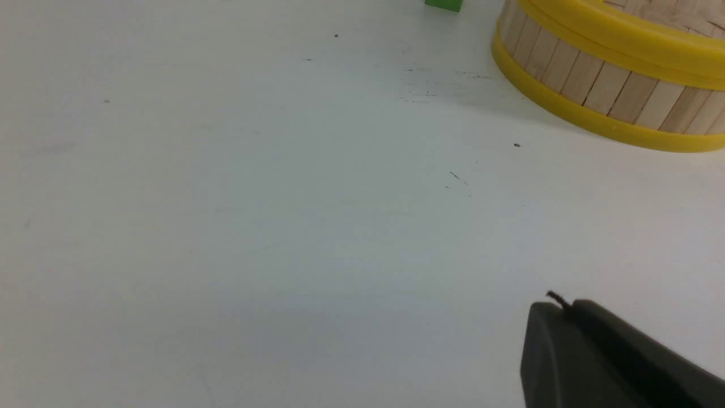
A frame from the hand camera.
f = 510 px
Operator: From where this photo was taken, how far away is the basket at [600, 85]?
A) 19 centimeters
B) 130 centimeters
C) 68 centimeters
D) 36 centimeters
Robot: D
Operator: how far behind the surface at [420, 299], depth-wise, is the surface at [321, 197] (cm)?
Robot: 4 centimeters
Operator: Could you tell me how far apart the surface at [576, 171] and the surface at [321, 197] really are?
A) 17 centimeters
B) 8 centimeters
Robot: A
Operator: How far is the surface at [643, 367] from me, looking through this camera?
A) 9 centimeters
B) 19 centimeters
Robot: A
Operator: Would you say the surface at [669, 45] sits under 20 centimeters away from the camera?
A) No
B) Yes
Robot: A
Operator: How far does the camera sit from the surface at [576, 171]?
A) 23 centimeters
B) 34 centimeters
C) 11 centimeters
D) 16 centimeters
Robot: B
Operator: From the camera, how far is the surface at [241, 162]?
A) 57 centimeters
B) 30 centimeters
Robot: B
